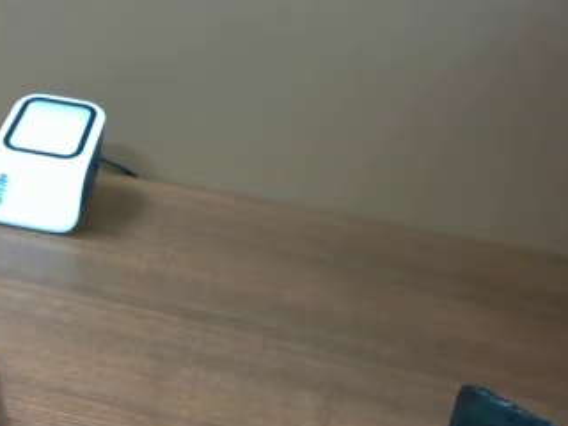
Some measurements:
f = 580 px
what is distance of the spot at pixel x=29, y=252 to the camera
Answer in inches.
Roughly 17.7 in from the viewpoint.
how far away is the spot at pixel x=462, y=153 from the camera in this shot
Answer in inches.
It's roughly 25.1 in from the lens.
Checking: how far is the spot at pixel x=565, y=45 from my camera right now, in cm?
About 59.3 cm from the camera.
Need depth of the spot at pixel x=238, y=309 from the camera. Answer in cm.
It's about 45.1 cm away.
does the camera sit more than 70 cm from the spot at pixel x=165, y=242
No.
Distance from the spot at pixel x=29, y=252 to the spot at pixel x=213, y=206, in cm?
Best guess: 21.1 cm.
